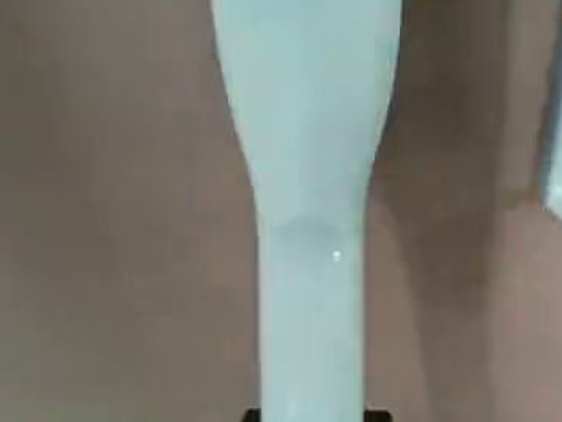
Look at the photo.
Depth estimate for the cream-white brush at x=306, y=173, please.
~5 inches.
Which is the more distant of pixel x=140, y=370 and pixel x=542, y=254?
Pixel x=140, y=370.
What depth would a depth sensor at the camera report for pixel x=251, y=219?
~8 inches.
Could you estimate how far pixel x=380, y=293 is from the camera?
~8 inches.
How far does pixel x=364, y=134 sit from pixel x=122, y=307?
~5 inches.
